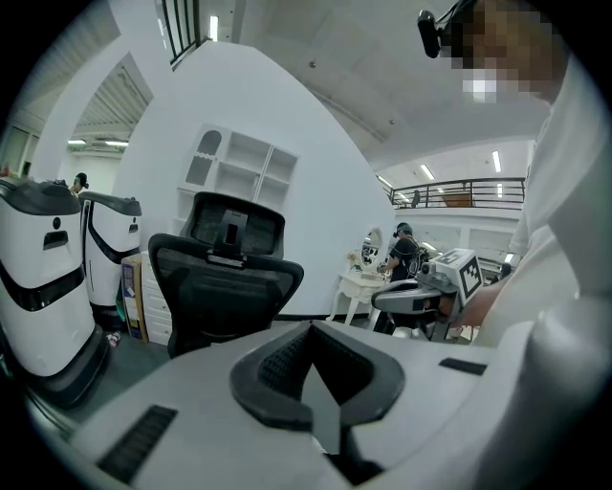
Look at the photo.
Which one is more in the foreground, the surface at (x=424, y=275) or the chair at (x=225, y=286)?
surface at (x=424, y=275)
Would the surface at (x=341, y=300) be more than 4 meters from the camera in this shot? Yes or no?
no
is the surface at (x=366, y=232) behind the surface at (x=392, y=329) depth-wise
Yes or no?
yes
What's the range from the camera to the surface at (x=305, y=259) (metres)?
1.73
